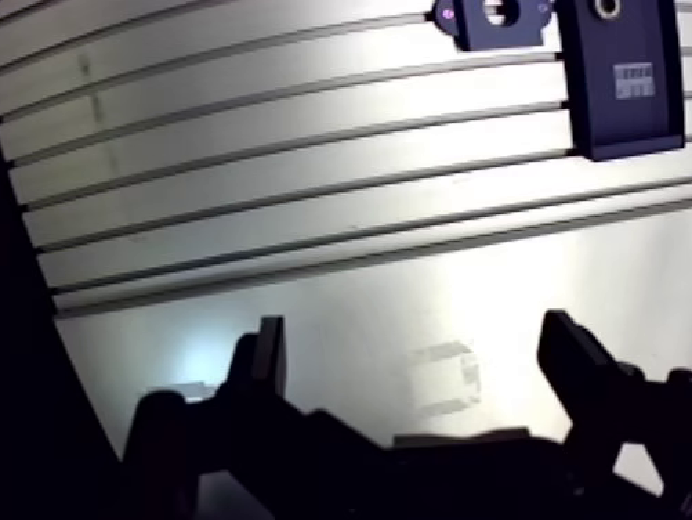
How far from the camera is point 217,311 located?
0.54 metres

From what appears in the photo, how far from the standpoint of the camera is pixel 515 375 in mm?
597

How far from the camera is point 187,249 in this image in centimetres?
52.0

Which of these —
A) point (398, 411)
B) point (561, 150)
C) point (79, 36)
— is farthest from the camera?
point (398, 411)

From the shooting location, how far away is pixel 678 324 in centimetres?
58.9

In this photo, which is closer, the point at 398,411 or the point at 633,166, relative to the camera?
the point at 633,166

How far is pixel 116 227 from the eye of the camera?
1.666ft

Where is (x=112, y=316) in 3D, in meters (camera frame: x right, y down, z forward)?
(-0.251, 0.060, 0.530)

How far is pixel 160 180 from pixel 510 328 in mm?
404

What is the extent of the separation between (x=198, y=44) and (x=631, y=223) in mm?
489

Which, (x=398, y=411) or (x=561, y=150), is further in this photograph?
(x=398, y=411)

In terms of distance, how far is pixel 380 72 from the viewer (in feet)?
1.55

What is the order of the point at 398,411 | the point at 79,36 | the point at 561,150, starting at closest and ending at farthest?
the point at 79,36
the point at 561,150
the point at 398,411

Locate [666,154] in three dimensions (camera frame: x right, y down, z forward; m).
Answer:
(0.363, -0.119, 0.512)

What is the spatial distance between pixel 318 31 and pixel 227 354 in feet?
1.13

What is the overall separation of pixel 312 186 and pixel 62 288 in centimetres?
30.4

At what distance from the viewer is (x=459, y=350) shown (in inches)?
22.72

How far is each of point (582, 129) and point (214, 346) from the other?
44.3 cm

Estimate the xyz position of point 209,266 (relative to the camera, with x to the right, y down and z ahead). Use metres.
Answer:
(-0.139, 0.006, 0.530)

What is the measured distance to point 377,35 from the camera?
0.45 meters

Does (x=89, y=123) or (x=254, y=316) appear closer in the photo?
(x=89, y=123)

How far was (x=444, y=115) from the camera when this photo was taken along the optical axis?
0.49 metres

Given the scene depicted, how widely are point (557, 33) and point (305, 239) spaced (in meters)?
0.33
